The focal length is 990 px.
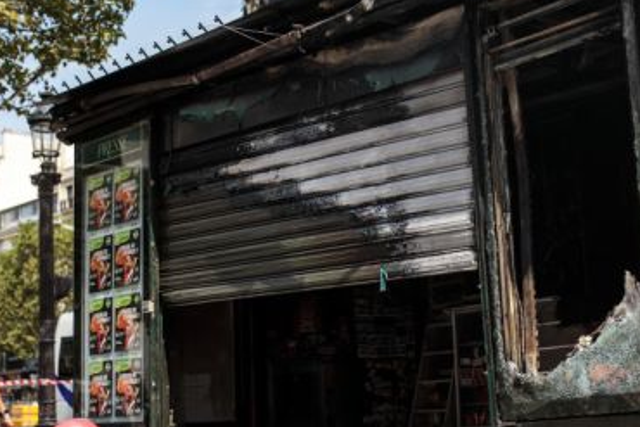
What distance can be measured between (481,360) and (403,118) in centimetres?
350

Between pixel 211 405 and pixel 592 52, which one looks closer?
pixel 592 52

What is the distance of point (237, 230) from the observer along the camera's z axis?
8.30 meters

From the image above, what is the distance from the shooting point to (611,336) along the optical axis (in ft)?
18.8

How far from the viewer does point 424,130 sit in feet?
22.9

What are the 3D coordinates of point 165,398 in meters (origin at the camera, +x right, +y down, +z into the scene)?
(-1.37, 1.64, 8.76)

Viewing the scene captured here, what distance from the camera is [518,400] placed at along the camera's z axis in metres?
6.14

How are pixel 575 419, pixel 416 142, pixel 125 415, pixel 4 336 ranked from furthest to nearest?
pixel 4 336
pixel 125 415
pixel 416 142
pixel 575 419

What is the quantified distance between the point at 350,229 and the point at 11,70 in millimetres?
14894

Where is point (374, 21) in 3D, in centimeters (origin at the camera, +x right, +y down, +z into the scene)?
(38, -136, 709)

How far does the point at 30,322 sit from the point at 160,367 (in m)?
48.9

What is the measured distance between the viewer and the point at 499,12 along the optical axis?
661cm

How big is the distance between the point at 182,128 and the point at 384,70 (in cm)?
239

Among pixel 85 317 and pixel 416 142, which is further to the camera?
pixel 85 317

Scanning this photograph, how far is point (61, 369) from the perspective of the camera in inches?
987

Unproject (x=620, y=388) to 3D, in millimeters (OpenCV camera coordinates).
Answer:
(1695, 988, 5649)

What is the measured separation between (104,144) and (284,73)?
8.04 feet

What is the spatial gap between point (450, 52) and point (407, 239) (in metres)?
1.32

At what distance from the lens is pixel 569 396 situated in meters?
5.88

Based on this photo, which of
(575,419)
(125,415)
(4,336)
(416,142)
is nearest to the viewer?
(575,419)

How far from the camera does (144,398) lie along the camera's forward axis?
28.9 feet

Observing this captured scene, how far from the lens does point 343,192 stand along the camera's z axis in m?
7.48

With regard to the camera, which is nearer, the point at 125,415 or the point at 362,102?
the point at 362,102
